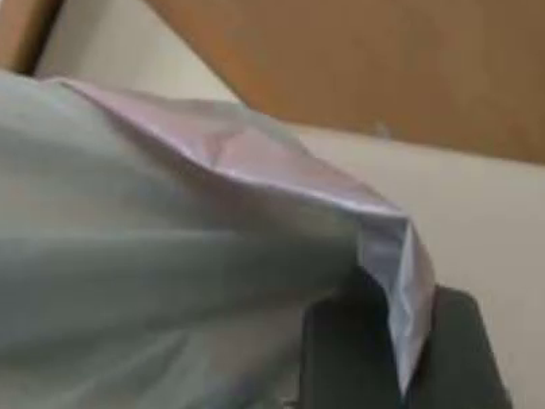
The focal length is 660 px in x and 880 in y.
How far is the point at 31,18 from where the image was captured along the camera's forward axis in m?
0.27

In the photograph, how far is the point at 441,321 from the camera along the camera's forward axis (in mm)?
115

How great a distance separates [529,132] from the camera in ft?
1.34

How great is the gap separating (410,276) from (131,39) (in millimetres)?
193

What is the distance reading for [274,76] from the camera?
282 millimetres

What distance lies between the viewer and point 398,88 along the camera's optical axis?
33.7 cm

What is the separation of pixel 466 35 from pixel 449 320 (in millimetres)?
319

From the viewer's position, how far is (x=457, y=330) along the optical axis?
113 mm

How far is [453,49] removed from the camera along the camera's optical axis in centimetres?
39.0

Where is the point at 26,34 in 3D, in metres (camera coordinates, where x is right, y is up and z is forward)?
(-0.098, 0.051, 0.273)

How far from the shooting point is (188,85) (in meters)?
0.28

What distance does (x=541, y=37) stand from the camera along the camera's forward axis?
48.1cm

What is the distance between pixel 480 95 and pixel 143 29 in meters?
0.21

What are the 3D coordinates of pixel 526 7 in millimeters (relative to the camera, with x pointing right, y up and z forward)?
(194, 113, 484)

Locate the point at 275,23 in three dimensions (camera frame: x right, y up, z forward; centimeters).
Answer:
(0.2, 6.1, 29.7)
